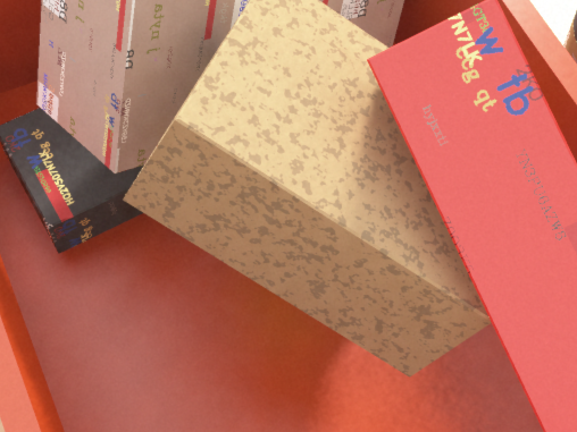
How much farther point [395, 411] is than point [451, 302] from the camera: 4.7 inches.
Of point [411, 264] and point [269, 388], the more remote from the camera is point [269, 388].
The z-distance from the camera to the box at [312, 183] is 14.0 inches.
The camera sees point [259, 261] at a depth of 15.1 inches.
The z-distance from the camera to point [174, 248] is 20.5 inches.
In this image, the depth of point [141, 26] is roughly 15.9 inches.
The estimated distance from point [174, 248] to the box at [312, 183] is 7.1 inches.
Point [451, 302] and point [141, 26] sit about 6.2 inches from each other.
